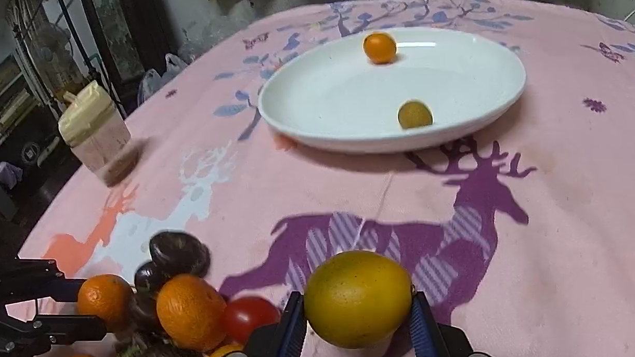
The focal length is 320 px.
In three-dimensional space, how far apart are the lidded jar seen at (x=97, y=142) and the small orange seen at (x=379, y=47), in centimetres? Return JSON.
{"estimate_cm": 35.2}
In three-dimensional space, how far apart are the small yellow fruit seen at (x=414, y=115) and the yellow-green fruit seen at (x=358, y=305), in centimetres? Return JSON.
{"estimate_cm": 16.6}
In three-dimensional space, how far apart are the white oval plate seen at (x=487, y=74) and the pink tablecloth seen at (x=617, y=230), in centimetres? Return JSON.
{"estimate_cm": 20.0}
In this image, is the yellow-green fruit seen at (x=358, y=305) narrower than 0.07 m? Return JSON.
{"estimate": true}
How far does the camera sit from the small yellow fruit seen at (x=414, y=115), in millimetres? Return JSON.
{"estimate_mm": 225}
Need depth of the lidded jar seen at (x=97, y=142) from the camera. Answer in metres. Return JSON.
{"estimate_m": 0.277}
